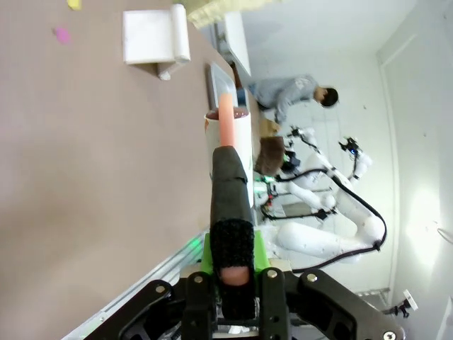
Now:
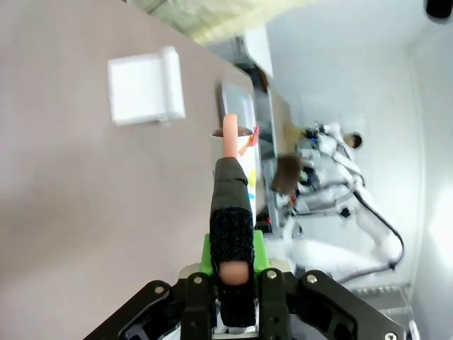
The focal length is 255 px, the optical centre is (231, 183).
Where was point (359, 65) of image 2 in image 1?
[332, 72]
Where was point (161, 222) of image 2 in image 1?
[158, 169]
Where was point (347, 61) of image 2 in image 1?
[320, 68]
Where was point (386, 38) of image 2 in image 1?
[359, 46]
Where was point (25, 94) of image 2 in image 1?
[57, 11]
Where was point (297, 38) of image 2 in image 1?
[273, 46]
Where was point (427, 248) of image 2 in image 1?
[403, 247]
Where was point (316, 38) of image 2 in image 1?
[291, 46]
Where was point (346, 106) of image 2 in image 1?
[319, 112]
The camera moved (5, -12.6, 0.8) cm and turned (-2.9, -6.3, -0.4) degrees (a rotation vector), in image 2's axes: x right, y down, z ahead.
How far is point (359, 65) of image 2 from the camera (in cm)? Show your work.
Same point in image 1: (332, 72)
Lens distortion: too large to triangulate
Depth ≈ 353.9 cm
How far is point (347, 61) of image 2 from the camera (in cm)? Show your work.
Same point in image 1: (320, 68)
Lens distortion: too large to triangulate
Depth ≈ 359.9 cm
